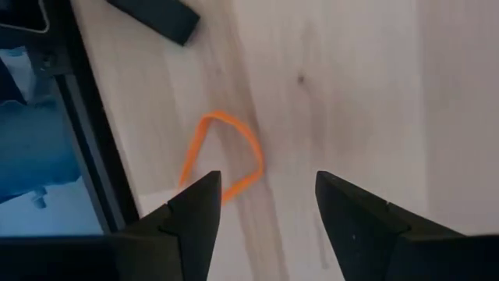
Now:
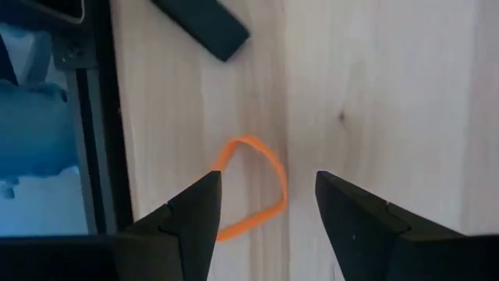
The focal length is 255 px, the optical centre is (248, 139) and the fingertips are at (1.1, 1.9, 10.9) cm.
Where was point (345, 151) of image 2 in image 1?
[310, 113]
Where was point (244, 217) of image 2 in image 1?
[229, 185]
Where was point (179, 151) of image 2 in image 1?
[160, 136]
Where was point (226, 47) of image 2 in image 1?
[180, 31]
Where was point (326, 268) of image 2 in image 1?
[313, 233]
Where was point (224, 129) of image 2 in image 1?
[195, 108]
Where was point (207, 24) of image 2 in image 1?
[158, 13]
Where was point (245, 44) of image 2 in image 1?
[199, 25]
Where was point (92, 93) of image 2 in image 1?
[74, 97]
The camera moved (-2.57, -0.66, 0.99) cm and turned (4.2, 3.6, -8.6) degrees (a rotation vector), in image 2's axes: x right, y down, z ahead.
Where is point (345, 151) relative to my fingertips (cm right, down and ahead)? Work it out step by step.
Same point in image 1: (310, 113)
Lens distortion: small
With the camera's turn undone = (310, 113) rotated by (-4.2, -3.6, 8.6) degrees = (295, 140)
Parallax in x = 295 - 345 = -50 px
Pixels from centre = 295 - 248 = 47 px
Depth = (focal length × move right - pixels from centre × move ahead) / parallax = (255 × (-2.57) - 47 × 0.99) / (-50) = (-655.35 - 46.53) / (-50) = -701.88 / (-50) = 14.0 cm
Right of the camera = (x - centre x) × depth / focal length = (345 - 248) × 14.0 / 255 = 5.3 cm
Down from the camera = (y - centre y) × depth / focal length = (151 - 139) × 14.0 / 255 = 0.7 cm
From the fingertips = (right, down, depth) - fingertips = (5.3, 0.7, 14.0) - (1.1, 1.9, 10.9) = (4.2, -1.2, 3.1) cm
Between the fingers? no
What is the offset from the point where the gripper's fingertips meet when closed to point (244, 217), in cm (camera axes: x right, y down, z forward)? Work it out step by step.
Same point in image 1: (229, 185)
Lens distortion: small
With the camera's turn undone = (229, 185) rotated by (-4.2, -3.6, 8.6) degrees = (204, 200)
Parallax in x = 204 - 244 = -40 px
Pixels from centre = 204 - 248 = -44 px
Depth = (focal length × move right - pixels from centre × move ahead) / parallax = (255 × (-2.57) - (-44) × 0.99) / (-40) = (-655.35 - (-43.56)) / (-40) = -611.79 / (-40) = 15.3 cm
Right of the camera = (x - centre x) × depth / focal length = (244 - 248) × 15.3 / 255 = -0.2 cm
Down from the camera = (y - centre y) × depth / focal length = (217 - 139) × 15.3 / 255 = 4.7 cm
From the fingertips = (right, down, depth) - fingertips = (-0.2, 4.7, 15.3) - (1.1, 1.9, 10.9) = (-1.3, 2.8, 4.4) cm
Between the fingers? no
